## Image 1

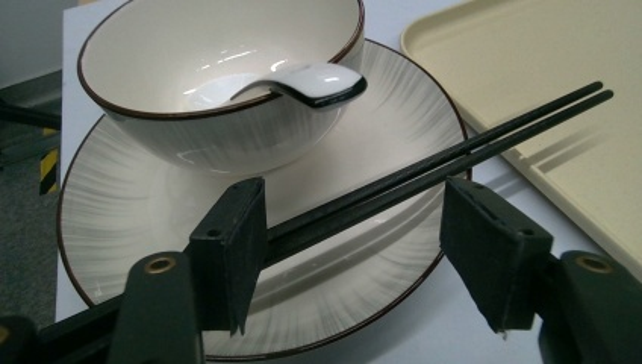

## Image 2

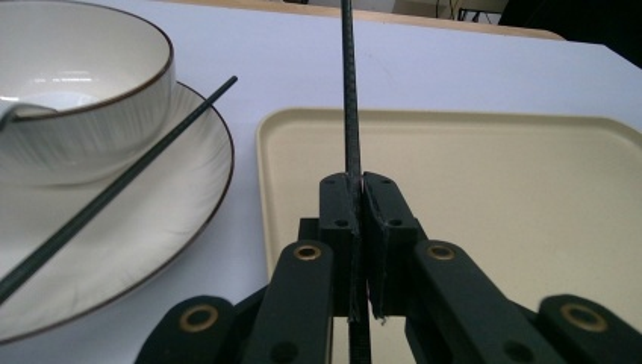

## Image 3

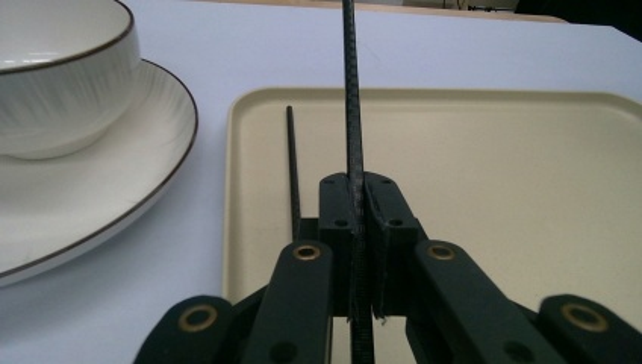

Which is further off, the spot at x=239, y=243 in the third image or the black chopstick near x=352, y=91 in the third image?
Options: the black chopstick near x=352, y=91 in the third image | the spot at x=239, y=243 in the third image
the spot at x=239, y=243 in the third image

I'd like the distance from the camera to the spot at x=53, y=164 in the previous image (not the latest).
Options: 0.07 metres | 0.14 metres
0.14 metres

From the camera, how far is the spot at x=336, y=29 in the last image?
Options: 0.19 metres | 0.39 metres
0.39 metres

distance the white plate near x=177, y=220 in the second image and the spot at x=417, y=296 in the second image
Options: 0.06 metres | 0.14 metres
0.14 metres

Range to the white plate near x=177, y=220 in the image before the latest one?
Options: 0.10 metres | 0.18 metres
0.18 metres

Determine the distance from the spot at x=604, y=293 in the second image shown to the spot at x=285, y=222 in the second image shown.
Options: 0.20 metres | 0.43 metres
0.20 metres

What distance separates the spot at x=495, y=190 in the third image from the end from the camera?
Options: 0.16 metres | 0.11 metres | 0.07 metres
0.16 metres

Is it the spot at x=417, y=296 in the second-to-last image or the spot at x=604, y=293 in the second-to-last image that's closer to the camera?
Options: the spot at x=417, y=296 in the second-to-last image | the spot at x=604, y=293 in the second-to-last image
the spot at x=417, y=296 in the second-to-last image

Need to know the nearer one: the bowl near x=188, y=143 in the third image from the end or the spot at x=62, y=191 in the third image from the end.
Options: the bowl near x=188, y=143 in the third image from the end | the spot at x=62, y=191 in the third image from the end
the bowl near x=188, y=143 in the third image from the end

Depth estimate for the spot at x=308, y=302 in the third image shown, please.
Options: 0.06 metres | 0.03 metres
0.06 metres

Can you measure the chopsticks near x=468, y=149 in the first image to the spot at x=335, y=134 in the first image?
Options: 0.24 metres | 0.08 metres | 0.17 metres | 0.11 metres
0.08 metres

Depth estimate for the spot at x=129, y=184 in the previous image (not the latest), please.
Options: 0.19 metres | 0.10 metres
0.19 metres

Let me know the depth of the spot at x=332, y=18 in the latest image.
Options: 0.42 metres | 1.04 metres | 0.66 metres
0.42 metres

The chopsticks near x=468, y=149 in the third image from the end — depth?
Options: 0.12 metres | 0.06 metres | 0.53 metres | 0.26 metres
0.12 metres

